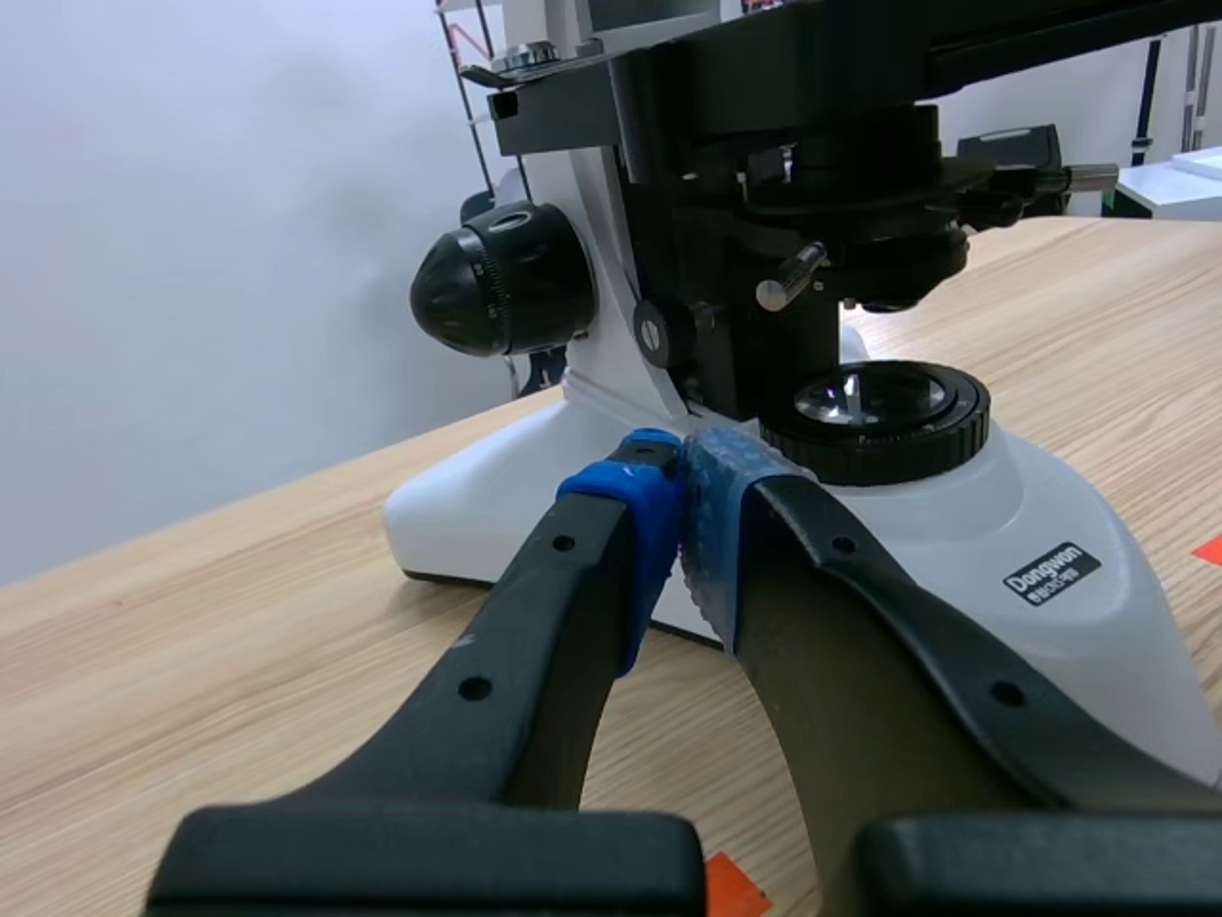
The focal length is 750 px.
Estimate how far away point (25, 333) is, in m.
1.142
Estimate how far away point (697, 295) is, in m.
0.225
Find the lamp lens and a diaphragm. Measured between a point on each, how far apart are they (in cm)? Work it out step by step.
Lamp lens: pixel (877, 402), depth ~ 21.5 cm
Diaphragm: pixel (841, 218), depth ~ 16.5 cm
Difference in the image plane ~ 4.4 cm
Depth difference = 21.5 - 16.5 = 5.0 cm
Total distance = sqrt(difference in the image plane**2 + depth difference**2) = sqrt(4.4**2 + 5.0**2) = 6.7 cm
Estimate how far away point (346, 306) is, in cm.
133.6
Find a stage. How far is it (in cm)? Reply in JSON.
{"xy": [993, 42], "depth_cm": 12.0}
